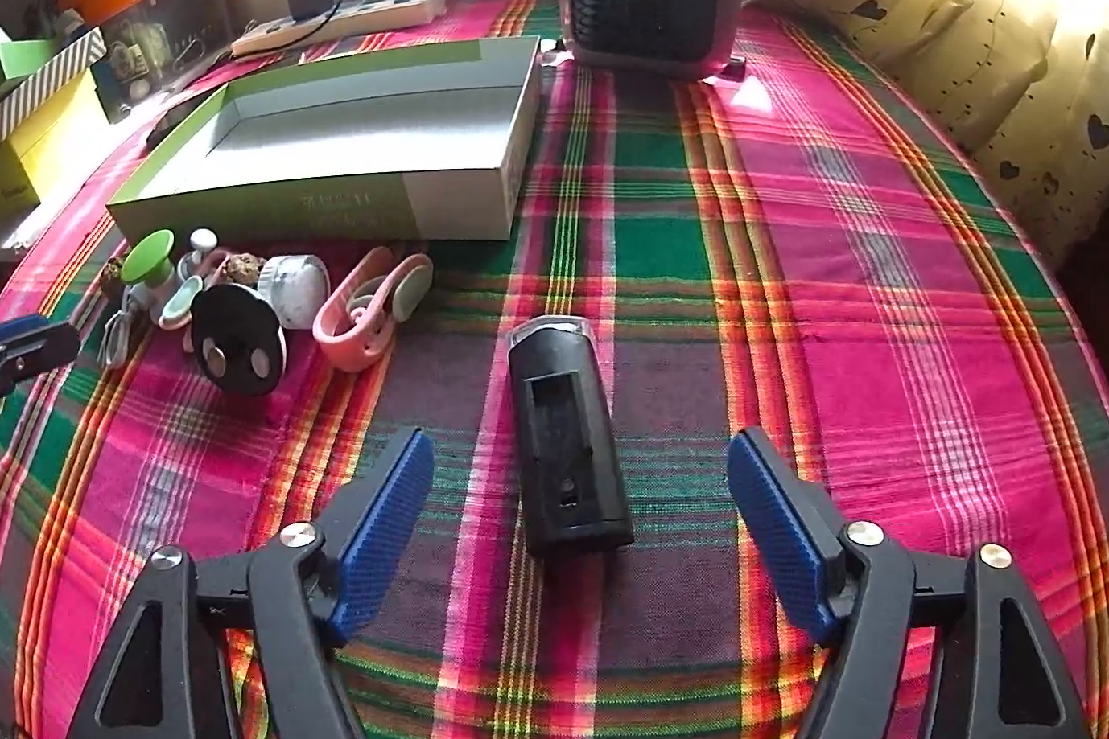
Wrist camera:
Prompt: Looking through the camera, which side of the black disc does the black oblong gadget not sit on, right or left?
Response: left

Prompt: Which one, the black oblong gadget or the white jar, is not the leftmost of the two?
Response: the black oblong gadget

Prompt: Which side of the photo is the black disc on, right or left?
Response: left

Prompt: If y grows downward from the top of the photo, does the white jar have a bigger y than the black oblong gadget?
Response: no

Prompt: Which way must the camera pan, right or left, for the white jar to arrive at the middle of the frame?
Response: left

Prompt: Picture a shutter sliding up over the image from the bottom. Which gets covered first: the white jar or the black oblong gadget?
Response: the black oblong gadget

